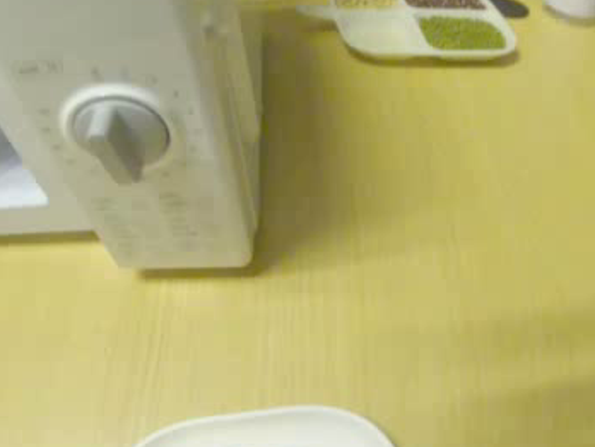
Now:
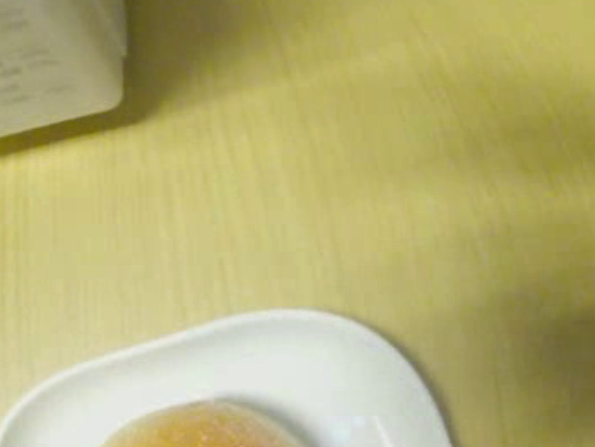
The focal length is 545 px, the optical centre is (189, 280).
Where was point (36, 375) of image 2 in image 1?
[158, 427]
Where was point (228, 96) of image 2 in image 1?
[319, 270]
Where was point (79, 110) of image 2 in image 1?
[223, 263]
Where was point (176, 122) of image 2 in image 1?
[280, 280]
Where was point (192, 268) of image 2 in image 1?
[275, 377]
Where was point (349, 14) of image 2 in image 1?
[411, 220]
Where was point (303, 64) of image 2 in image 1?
[372, 254]
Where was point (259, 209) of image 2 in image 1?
[323, 348]
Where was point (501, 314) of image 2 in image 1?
[460, 432]
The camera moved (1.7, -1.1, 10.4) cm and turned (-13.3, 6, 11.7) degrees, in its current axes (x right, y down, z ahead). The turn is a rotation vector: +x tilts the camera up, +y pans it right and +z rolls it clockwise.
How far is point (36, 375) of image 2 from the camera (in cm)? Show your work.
Same point in image 1: (158, 427)
Lens distortion: too large to triangulate
Depth ≈ 17.3 cm
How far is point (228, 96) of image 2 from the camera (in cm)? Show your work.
Same point in image 1: (319, 270)
Lens distortion: too large to triangulate
Depth ≈ 18.8 cm
